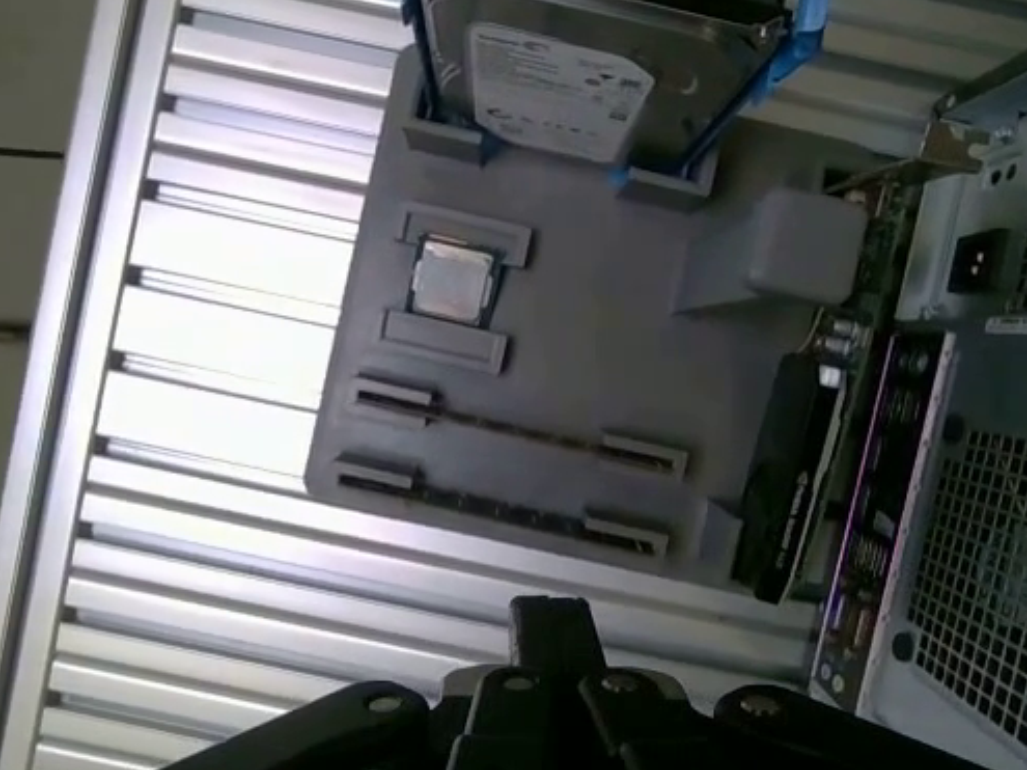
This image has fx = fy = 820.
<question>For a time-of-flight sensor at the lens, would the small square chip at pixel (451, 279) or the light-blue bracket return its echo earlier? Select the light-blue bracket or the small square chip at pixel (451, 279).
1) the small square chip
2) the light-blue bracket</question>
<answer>2</answer>
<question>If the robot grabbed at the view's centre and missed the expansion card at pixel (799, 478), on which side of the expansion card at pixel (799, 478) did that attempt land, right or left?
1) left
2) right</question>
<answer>1</answer>
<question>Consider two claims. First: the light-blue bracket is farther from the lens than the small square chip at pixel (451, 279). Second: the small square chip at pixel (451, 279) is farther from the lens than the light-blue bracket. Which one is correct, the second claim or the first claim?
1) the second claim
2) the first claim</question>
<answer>1</answer>
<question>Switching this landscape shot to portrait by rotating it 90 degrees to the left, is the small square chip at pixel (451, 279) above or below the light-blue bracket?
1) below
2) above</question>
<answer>1</answer>
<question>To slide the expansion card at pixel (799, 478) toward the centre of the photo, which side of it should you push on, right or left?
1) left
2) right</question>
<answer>2</answer>
